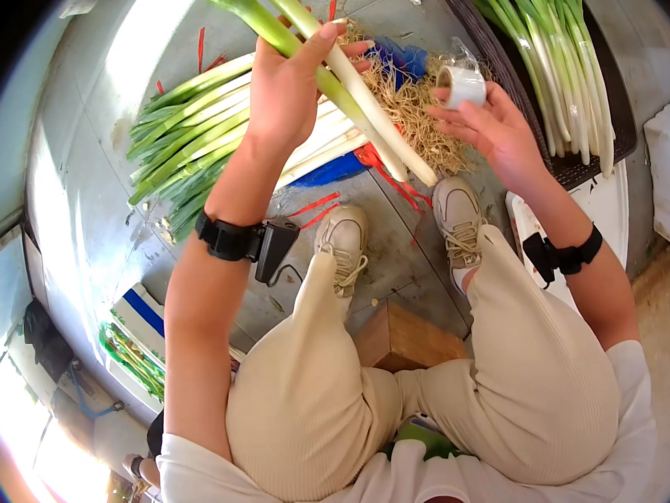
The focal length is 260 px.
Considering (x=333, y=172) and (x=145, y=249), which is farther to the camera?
(x=145, y=249)

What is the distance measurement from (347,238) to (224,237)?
32.9cm

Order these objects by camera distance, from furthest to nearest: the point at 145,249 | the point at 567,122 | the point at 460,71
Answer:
the point at 145,249 > the point at 567,122 > the point at 460,71

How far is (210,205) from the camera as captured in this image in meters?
0.225

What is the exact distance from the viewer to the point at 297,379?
0.223 metres

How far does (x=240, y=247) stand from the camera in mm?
245

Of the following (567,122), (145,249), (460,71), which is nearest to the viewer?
(460,71)

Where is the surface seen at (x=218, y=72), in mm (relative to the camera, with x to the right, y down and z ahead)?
(-258, -380, 412)

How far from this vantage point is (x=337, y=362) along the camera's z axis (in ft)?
0.918

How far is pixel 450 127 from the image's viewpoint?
10.19 inches

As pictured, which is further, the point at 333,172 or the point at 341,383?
the point at 333,172

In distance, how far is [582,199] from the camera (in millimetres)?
438

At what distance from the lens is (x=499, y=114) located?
20.9cm

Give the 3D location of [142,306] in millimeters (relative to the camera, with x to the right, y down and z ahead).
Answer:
(-678, 180, 700)

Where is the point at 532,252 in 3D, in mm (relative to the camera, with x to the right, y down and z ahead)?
(259, -1, 267)

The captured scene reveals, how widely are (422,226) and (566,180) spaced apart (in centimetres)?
36.6

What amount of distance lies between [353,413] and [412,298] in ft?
1.502

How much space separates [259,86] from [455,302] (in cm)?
67.5

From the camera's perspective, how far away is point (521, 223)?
1.538 feet

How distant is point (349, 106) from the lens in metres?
0.237

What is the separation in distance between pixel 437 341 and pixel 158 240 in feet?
2.873

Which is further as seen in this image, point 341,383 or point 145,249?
point 145,249

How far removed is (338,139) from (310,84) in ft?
0.977
